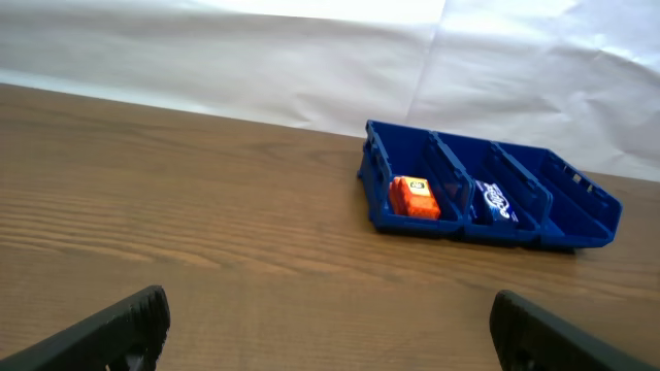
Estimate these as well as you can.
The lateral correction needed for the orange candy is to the right.
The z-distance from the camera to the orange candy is 38.7 cm.
